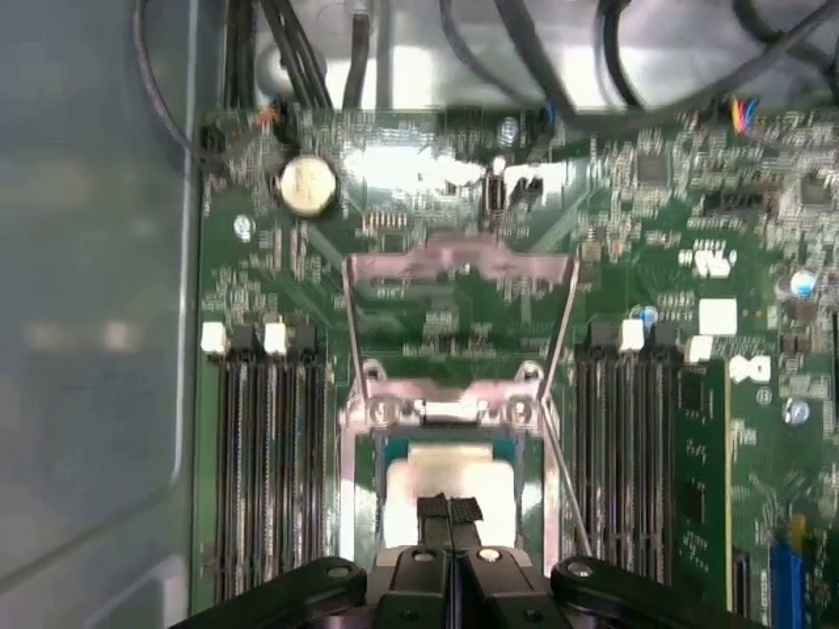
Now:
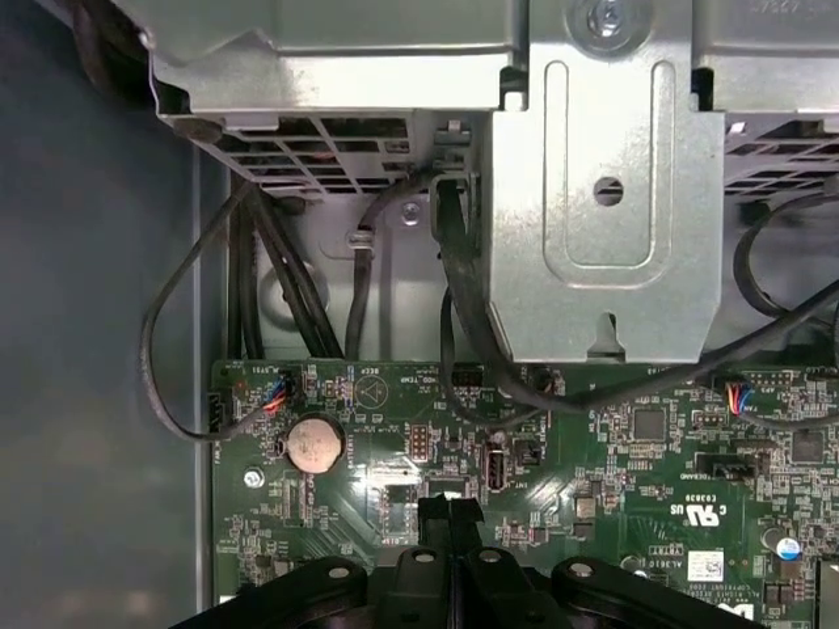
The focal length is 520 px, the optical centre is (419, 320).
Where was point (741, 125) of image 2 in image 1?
out of view
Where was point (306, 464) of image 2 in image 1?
[299, 203]
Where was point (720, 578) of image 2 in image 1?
[733, 330]
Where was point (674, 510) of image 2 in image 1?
[682, 257]
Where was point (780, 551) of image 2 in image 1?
[795, 286]
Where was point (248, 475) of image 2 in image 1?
[238, 222]
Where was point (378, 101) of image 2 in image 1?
out of view
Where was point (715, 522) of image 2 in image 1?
[725, 269]
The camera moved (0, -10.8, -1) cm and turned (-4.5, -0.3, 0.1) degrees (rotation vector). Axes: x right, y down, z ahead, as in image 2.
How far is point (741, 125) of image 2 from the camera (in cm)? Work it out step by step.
In image 1: out of view, so can't triangulate
Depth ~ 11.6 cm
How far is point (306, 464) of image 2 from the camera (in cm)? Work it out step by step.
In image 1: (299, 203)
Lens distortion: small
Without the rotation = (299, 203) rotated by (4.5, 0.3, -0.1) degrees = (299, 160)
Parallax in y = 160 - 464 = -304 px
Pixels from centre = 160 - 320 = -160 px
Depth = (focal length * move down - pixels from centre * move ahead) / parallax = (520 * (-10.8) - (-160) * (-1)) / (-304) = (-5616 - 160) / (-304) = -5776 / (-304) = 19.0 cm
